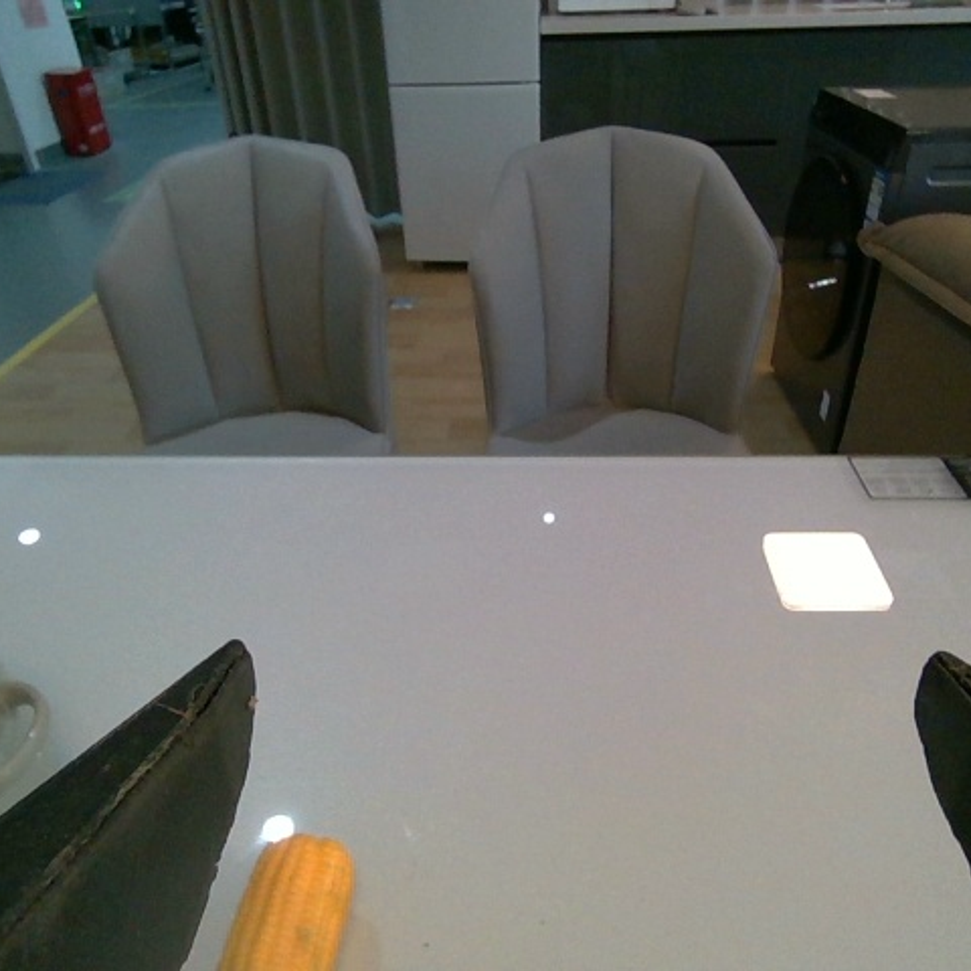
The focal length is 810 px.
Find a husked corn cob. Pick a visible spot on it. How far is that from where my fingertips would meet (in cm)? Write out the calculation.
Where the fingertips would meet: pixel (581, 676), depth ≈ 10.0 cm
Husked corn cob: pixel (296, 905), depth ≈ 37.4 cm
Ahead = object depth − fingertip depth = 37.4 − 10.0 = 27.4 cm
Right of the fingertips ≈ -11.2 cm
Down from the fingertips ≈ 17.0 cm
Total distance = √(ahead² + right² + down²) = √(27.4² + (-11.2)² + 17.0²) = 34.1 cm
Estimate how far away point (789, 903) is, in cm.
43.0
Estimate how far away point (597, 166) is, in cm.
114.7
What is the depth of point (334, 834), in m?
0.463
